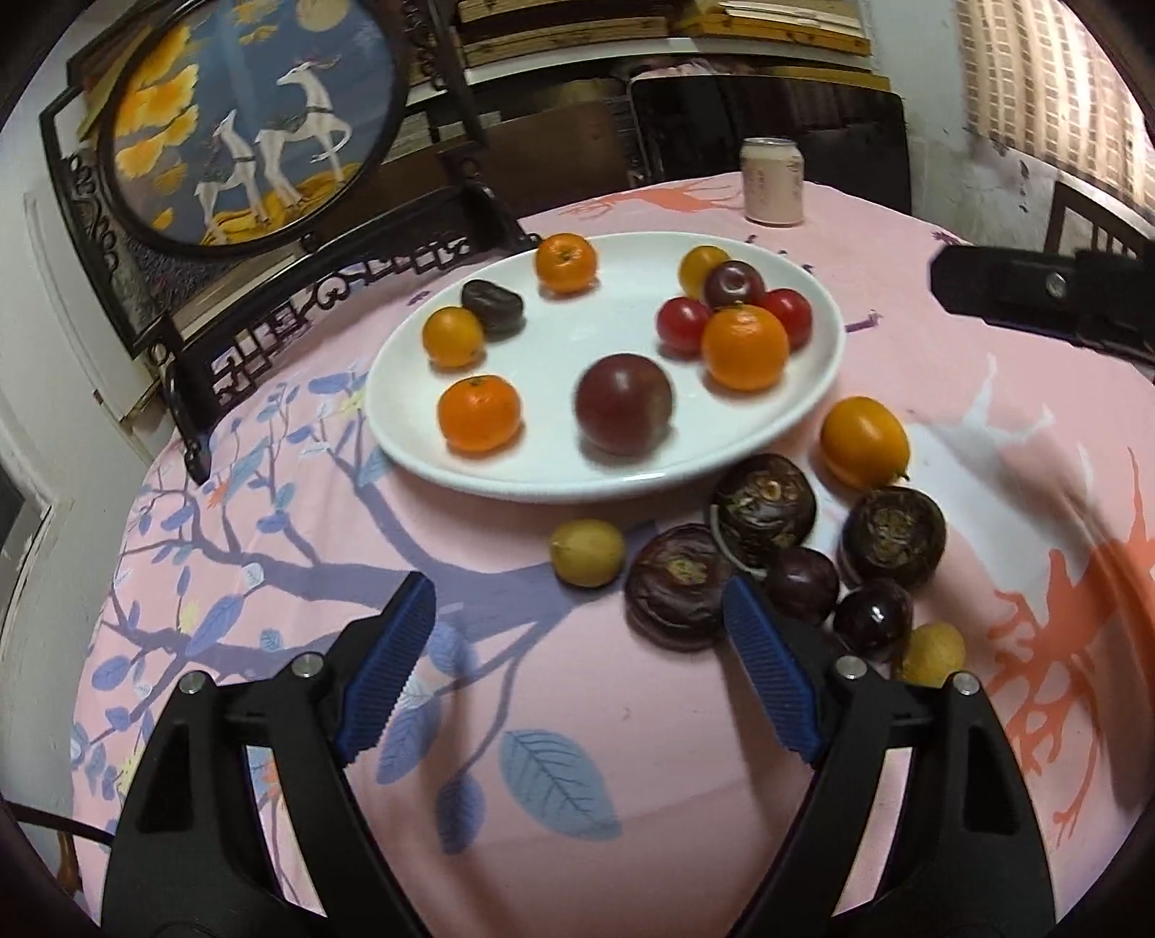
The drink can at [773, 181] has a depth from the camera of 34 centimeters.
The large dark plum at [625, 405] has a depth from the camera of 16 centimeters.
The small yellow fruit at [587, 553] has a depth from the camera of 14 centimeters.
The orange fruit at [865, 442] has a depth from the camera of 14 centimeters.
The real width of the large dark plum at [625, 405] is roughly 4 centimeters.
